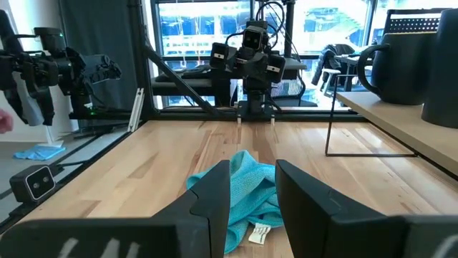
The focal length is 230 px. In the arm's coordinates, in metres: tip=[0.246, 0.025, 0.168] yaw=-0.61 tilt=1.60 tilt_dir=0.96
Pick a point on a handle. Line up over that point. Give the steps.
Handle: pixel (379, 47)
Where the gripper would land: below the picture
Error right in the picture ≈ 0.213 m
Error up in the picture ≈ 0.280 m
Picture right, in the arm's axes = (cos(yaw), sin(yaw)) = (cos(-0.61), sin(-0.61)) = (0.820, -0.573)
Picture up, in the arm's axes = (-sin(yaw), cos(yaw)) = (0.573, 0.820)
Move = error right × picture right + error up × picture up = 0.213 × (0.820, -0.573) + 0.280 × (0.573, 0.820) = (0.335, 0.108) m
Target = tip + move = (0.246, 0.025) + (0.335, 0.108) = (0.581, 0.133) m
Length of the move = √(0.335² + 0.108²) = 0.352 m
Lined up to begin with (within 0.02 m)? 0.352 ≥ 0.02, so no
